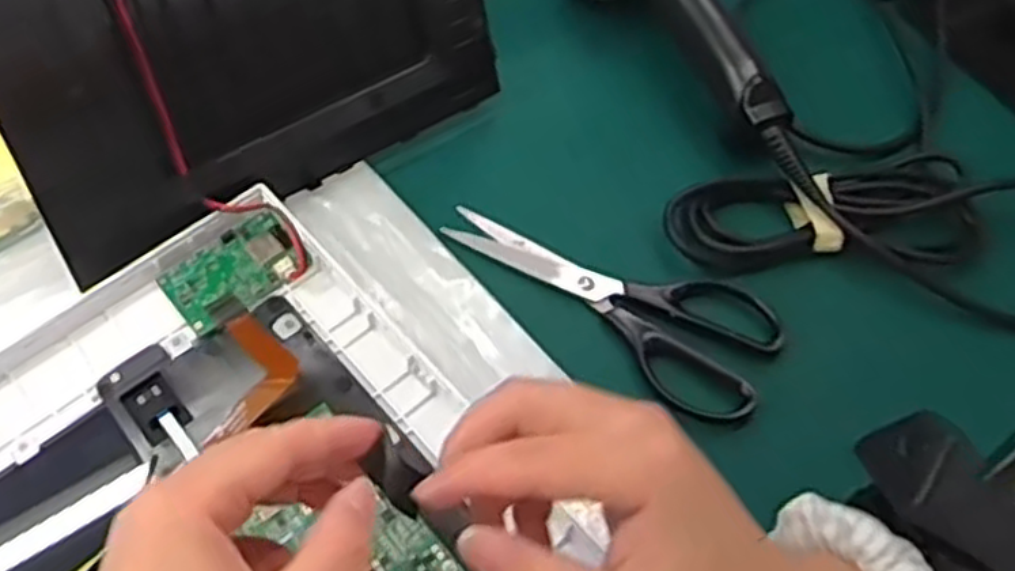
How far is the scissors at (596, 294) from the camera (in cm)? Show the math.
Opposite edges: (456, 209), (778, 354)
Actual size across the line of sight ≈ 17.1 cm
Size in pixels = √((778 − 456)² + (354 − 209)²) = 353 px
Focal length ≈ 930 px
Distance from the camera = focal length × actual size / size in pixels = 930 × 17.1 / 353 = 45.1 cm
